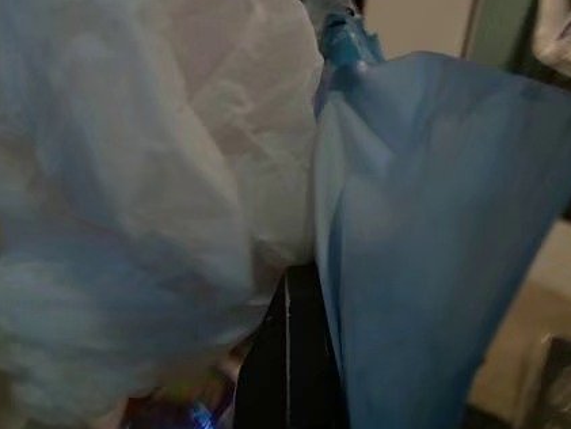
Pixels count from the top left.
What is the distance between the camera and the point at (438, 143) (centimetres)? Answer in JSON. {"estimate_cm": 7.8}
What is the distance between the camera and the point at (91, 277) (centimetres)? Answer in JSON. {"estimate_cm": 10.0}
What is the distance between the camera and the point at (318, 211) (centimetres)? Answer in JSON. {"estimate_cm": 7.8}
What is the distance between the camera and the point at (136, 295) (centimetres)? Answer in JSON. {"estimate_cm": 9.6}
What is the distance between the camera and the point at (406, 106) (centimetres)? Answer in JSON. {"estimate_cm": 8.6}
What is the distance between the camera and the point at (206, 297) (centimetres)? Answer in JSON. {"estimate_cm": 9.2}
